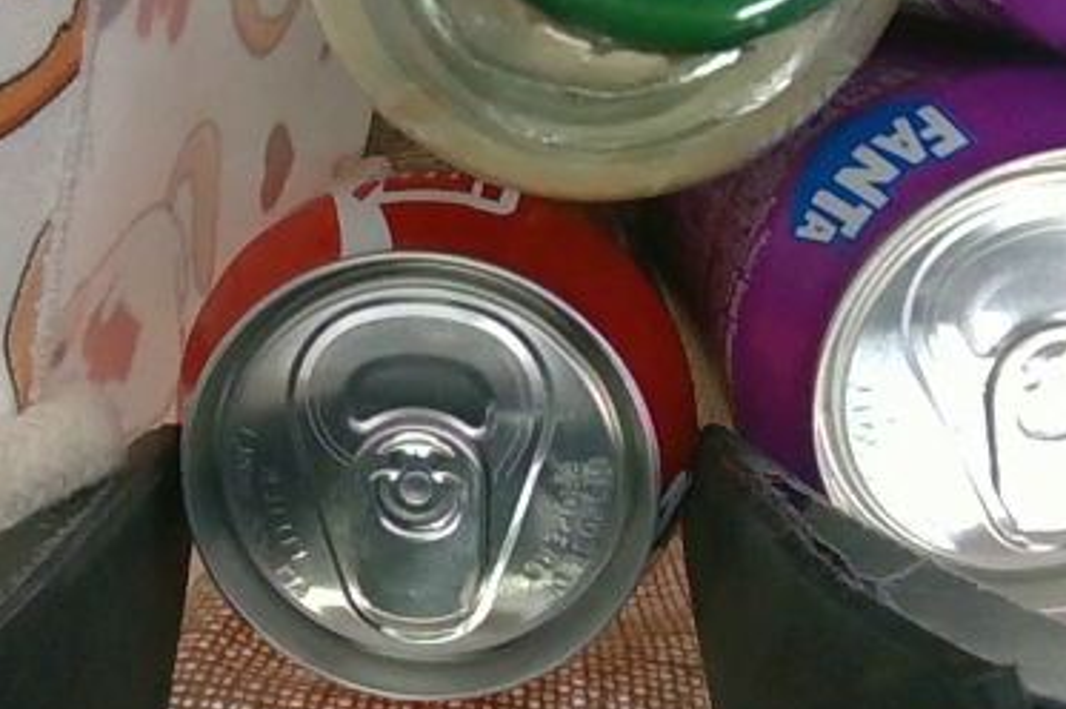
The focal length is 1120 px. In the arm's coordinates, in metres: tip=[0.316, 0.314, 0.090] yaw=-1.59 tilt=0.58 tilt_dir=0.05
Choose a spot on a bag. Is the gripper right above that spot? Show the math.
Bag: pixel (10, 361)
Going straight down, the gripper lands at: (437, 464)
Error right in the picture ≈ -0.040 m
Error up in the picture ≈ 0.025 m
Picture right, in the arm's axes = (cos(yaw), sin(yaw)) = (cos(-1.59), sin(-1.59)) = (-0.019, -1.000)
Picture up, in the arm's axes = (-sin(yaw), cos(yaw)) = (1.000, -0.019)
Move = error right * picture right + error up * picture up = -0.040 * (-0.019, -1.000) + 0.025 * (1.000, -0.019) = (0.026, 0.040) m
New position = tip + move = (0.316, 0.314) + (0.026, 0.040) = (0.342, 0.354) m
Length of the move = sqrt(0.026^2 + 0.040^2) = 0.048 m
Lined up (within 0.02 m)? 0.048 >= 0.02, so no
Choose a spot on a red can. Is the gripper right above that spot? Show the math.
Red can: pixel (441, 427)
Going straight down, the gripper lands at: (437, 464)
Error right in the picture ≈ 0.002 m
Error up in the picture ≈ 0.014 m
Picture right, in the arm's axes = (cos(yaw), sin(yaw)) = (cos(-1.59), sin(-1.59)) = (-0.019, -1.000)
Picture up, in the arm's axes = (-sin(yaw), cos(yaw)) = (1.000, -0.019)
Move = error right * picture right + error up * picture up = 0.002 * (-0.019, -1.000) + 0.014 * (1.000, -0.019) = (0.014, -0.002) m
New position = tip + move = (0.316, 0.314) + (0.014, -0.002) = (0.330, 0.312) m
Length of the move = sqrt(0.014^2 + (-0.002)^2) = 0.014 m
Lined up (within 0.02 m)? 0.014 < 0.02, so yes
